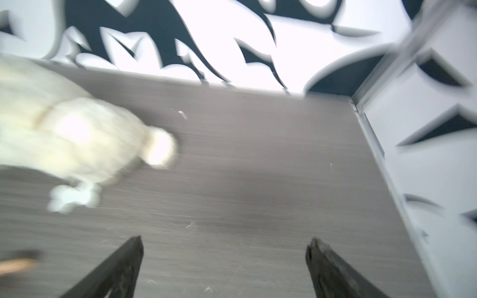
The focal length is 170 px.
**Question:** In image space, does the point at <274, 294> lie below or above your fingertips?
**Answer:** below

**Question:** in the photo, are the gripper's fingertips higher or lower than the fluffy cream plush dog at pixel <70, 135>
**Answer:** lower

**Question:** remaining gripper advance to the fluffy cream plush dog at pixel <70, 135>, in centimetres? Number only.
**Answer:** 10.7

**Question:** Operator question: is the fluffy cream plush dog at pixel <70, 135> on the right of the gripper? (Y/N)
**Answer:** N

